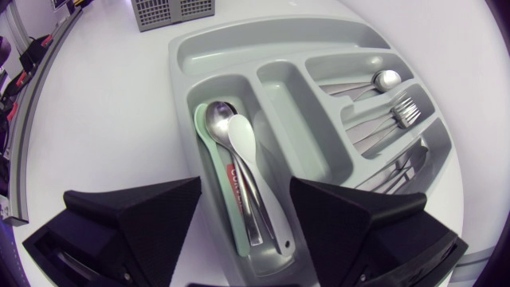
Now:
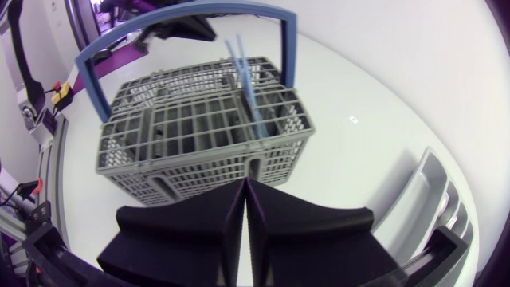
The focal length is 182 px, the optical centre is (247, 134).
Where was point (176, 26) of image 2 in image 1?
out of view
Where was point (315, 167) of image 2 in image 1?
[236, 9]
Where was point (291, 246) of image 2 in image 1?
on the gripper
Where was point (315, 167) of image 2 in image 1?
[235, 9]
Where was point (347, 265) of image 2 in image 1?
on the gripper
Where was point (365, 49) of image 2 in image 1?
out of view
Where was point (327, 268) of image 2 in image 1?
on the gripper
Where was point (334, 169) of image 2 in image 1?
[252, 12]
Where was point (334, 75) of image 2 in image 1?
out of view
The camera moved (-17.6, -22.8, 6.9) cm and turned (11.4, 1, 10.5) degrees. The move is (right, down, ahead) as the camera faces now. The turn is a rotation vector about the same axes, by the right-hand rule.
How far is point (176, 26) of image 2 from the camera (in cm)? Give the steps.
Match in image 1: out of view, so can't triangulate
Depth ≈ 21.9 cm
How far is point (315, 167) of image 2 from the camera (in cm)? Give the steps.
Match in image 1: (235, 9)
Lens distortion: too large to triangulate
Depth ≈ 27.1 cm
